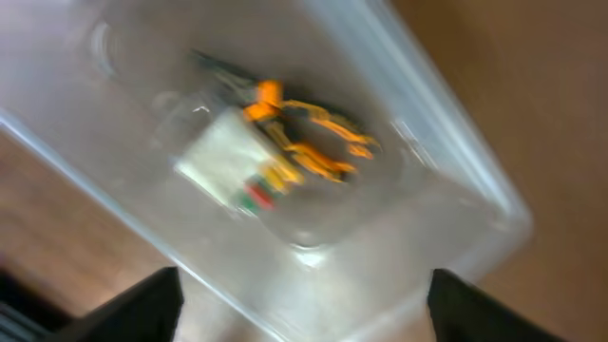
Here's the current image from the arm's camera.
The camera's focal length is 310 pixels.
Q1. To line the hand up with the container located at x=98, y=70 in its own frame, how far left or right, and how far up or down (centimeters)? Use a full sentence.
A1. To center the container located at x=98, y=70 on the tool axis, the gripper moves 16.5 cm to the left and 4.2 cm up.

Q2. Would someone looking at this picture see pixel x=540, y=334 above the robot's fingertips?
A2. No.

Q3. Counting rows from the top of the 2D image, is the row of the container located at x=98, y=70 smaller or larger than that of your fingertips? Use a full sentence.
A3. The row number is smaller for the container located at x=98, y=70.

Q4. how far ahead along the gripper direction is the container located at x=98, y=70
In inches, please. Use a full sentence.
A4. The approach depth from the fingertips to the container located at x=98, y=70 is about 7.3 in.

